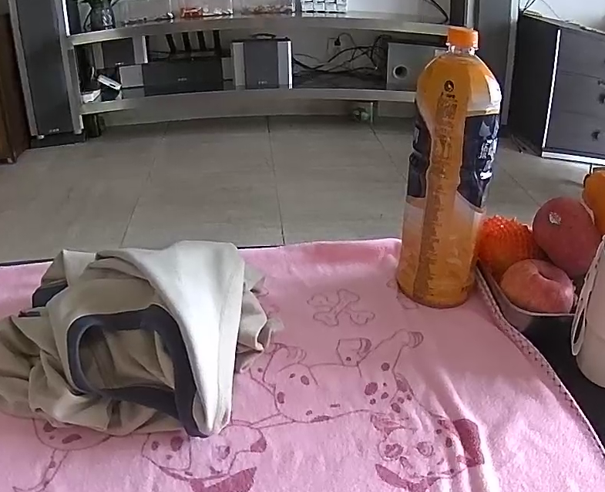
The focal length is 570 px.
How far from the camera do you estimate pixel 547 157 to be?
91.06 inches

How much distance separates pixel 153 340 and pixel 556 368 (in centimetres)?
38.8

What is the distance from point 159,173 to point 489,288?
1.574 metres

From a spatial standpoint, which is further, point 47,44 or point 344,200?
point 47,44

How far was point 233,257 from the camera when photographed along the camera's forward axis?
529 millimetres

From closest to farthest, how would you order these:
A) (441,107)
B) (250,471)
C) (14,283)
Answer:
(250,471) → (441,107) → (14,283)

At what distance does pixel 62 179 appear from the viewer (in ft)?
6.524

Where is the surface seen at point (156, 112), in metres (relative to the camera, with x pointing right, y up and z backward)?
(-0.620, 0.607, -2.437)

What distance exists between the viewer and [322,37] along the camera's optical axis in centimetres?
241.6

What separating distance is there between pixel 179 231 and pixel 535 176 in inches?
54.57

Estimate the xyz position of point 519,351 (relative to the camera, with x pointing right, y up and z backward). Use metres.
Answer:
(0.222, -0.097, -0.547)

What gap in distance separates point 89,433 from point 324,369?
8.54 inches

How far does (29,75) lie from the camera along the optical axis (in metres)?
2.163

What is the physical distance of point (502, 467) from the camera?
1.364 ft

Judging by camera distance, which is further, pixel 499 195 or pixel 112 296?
pixel 499 195

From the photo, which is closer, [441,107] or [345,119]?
[441,107]

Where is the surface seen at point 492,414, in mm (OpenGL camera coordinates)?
(170, -140, -470)

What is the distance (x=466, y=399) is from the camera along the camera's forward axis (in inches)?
19.16

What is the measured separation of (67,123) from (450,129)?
214.2 centimetres

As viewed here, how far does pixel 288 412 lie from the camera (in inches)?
18.22

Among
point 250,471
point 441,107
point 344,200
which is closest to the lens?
point 250,471

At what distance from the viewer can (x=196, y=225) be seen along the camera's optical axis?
5.325ft

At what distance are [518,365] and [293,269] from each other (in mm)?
277
